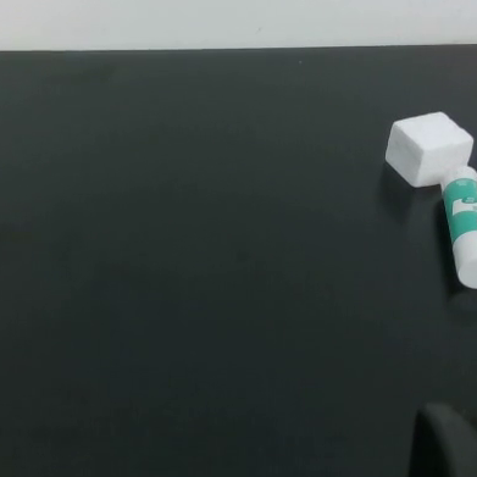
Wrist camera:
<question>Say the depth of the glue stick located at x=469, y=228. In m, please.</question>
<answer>Along the camera's viewing axis, the glue stick located at x=469, y=228 is 0.383 meters out.</answer>
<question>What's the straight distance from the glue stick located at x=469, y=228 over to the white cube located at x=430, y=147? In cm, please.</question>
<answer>The distance from the glue stick located at x=469, y=228 to the white cube located at x=430, y=147 is 6.9 centimeters.</answer>
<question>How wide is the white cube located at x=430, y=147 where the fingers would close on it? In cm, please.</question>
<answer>From the image, the width of the white cube located at x=430, y=147 is estimated at 4.3 centimeters.</answer>
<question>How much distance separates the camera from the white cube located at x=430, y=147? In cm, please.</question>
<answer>The white cube located at x=430, y=147 has a depth from the camera of 43.0 centimeters.</answer>
